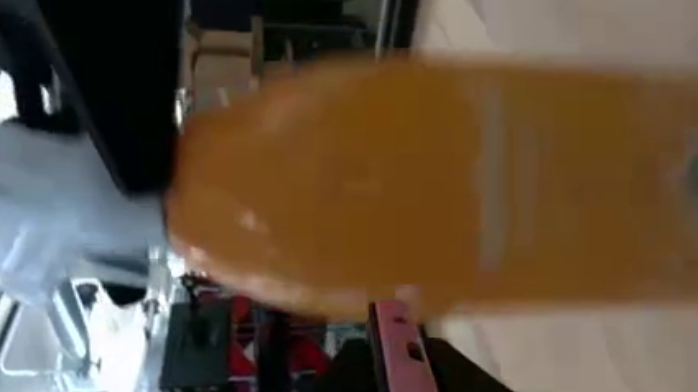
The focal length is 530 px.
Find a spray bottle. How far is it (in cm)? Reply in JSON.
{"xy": [507, 183], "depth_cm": 12.4}
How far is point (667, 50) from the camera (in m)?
0.238
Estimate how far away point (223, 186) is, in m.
0.119
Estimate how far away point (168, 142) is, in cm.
12.4
